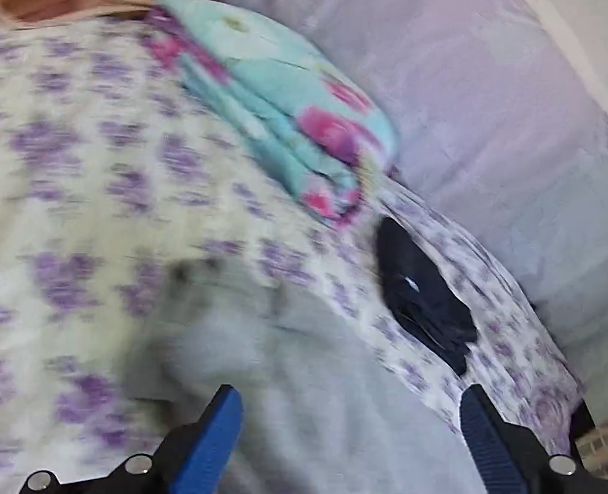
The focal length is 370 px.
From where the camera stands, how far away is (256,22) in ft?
1.865

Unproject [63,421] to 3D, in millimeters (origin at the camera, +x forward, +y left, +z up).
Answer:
(135, 118, -76)

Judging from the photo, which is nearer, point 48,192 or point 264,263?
point 48,192

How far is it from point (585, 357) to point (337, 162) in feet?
3.775

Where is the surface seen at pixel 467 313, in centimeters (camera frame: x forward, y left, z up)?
(66.8, -32.0, -12.7)

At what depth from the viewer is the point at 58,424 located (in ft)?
0.430

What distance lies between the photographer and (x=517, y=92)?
729 millimetres

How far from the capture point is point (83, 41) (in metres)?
0.332

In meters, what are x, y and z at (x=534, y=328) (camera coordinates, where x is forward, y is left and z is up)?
(0.891, -0.655, -0.220)

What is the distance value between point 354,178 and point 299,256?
152 millimetres

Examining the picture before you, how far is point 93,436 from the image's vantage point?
0.142 metres

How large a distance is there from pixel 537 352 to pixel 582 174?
0.517 m

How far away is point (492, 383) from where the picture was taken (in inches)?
29.74

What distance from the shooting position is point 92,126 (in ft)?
0.917

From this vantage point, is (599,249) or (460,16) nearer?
(460,16)

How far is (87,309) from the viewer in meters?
0.187

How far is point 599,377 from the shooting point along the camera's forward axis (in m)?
0.937

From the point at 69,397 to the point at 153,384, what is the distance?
49mm

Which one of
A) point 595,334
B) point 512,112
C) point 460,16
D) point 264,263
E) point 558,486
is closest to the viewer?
point 558,486

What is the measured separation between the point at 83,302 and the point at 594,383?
1.436 m

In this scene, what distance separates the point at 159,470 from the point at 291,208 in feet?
1.361

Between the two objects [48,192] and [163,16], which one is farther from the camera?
[163,16]

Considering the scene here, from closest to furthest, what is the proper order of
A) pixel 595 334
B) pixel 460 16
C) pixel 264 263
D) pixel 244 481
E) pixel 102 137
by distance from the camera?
pixel 244 481 < pixel 102 137 < pixel 264 263 < pixel 460 16 < pixel 595 334
